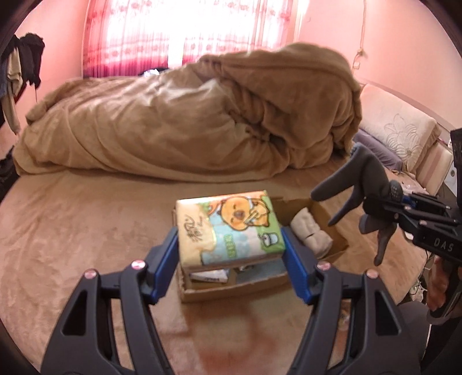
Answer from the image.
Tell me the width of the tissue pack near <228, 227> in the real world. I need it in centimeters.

Around 6 cm

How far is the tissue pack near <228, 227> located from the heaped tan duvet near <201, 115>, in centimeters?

Around 30 cm

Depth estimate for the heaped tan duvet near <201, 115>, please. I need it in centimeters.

Around 34 cm

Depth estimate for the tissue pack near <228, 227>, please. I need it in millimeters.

Around 102 mm

